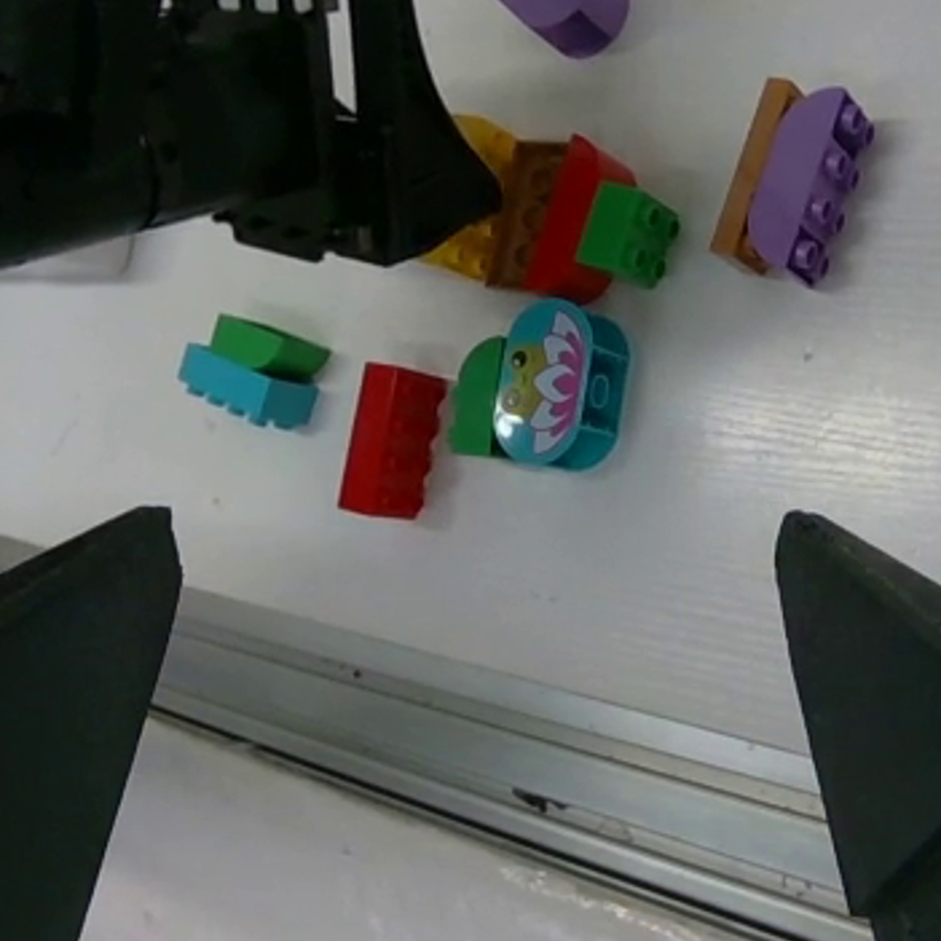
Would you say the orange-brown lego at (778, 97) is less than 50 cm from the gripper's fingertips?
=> Yep.
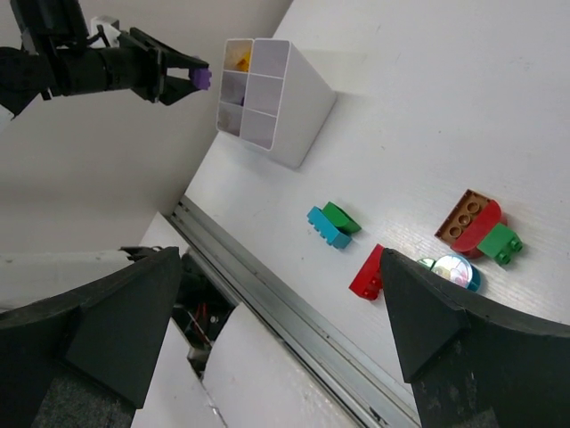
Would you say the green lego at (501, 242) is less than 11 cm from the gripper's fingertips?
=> Nope.
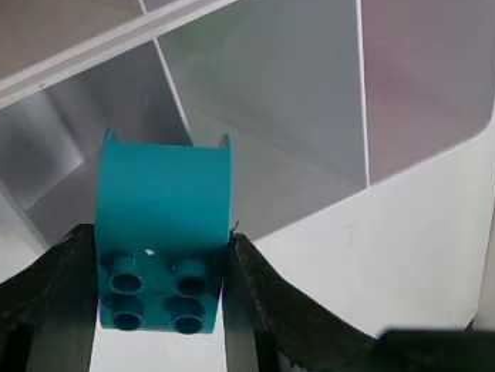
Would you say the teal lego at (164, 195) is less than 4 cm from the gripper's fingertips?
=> Yep.
